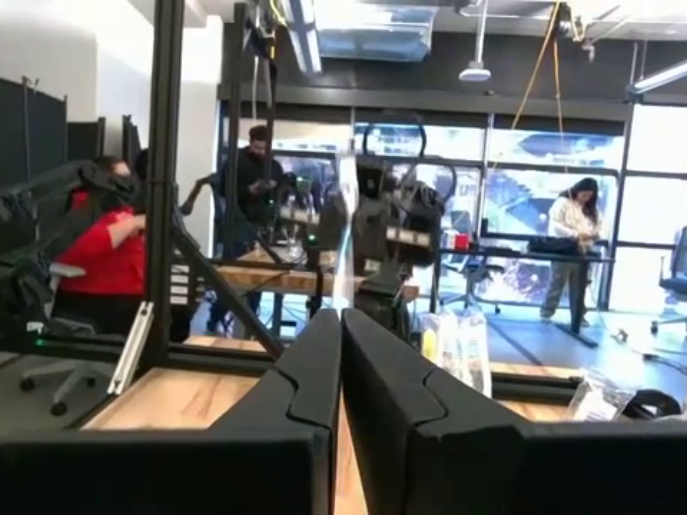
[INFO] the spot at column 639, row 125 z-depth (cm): 455.0
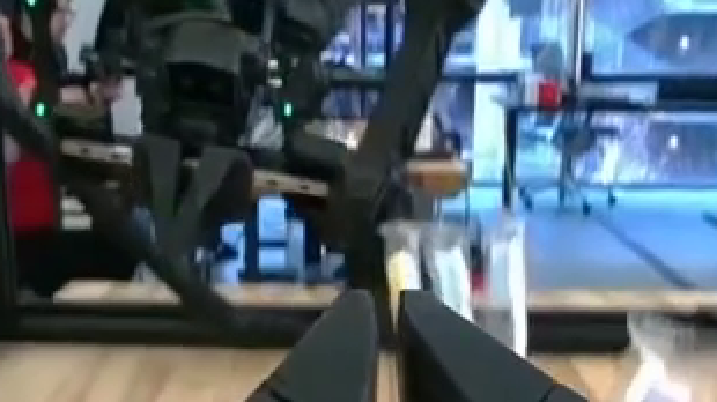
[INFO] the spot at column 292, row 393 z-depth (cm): 7.3
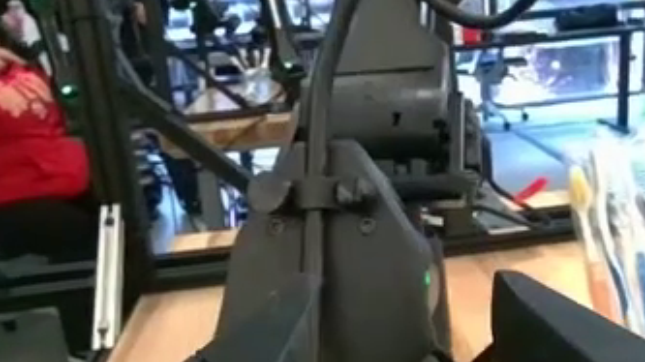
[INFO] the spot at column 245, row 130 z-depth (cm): 164.8
